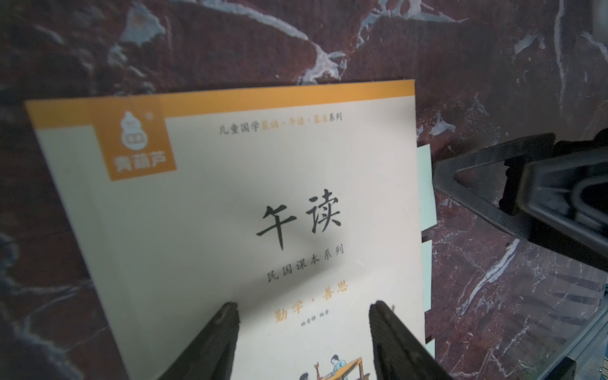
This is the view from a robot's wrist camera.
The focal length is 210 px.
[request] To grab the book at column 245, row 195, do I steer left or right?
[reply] left
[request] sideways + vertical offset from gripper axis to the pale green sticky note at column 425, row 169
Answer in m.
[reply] right by 0.08 m, up by 0.04 m
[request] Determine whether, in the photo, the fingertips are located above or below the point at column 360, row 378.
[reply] above
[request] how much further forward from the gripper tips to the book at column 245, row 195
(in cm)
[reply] around 2 cm
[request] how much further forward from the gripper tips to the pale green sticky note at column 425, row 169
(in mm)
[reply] around 68 mm
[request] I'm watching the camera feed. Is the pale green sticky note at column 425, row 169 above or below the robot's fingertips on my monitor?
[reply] above
